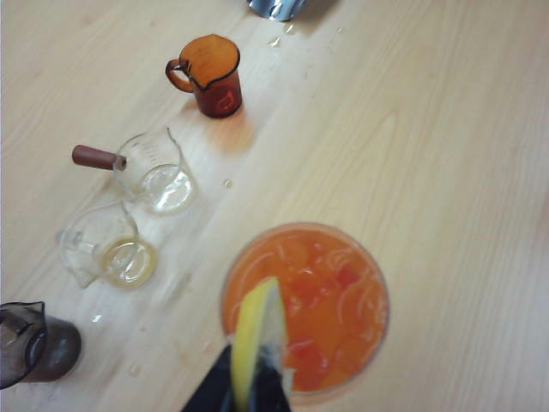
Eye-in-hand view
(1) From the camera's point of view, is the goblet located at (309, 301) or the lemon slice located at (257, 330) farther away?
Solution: The goblet.
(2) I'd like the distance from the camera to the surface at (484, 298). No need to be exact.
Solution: 34 centimeters.
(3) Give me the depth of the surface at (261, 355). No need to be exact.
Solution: 9 centimeters.
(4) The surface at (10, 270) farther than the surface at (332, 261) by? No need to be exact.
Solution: 19 centimeters.
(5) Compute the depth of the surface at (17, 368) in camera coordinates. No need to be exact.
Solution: 29 centimeters.
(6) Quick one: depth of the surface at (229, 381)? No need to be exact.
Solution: 8 centimeters.
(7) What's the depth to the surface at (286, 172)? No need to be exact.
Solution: 40 centimeters.
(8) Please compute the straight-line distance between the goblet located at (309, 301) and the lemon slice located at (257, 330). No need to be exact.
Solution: 8 centimeters.
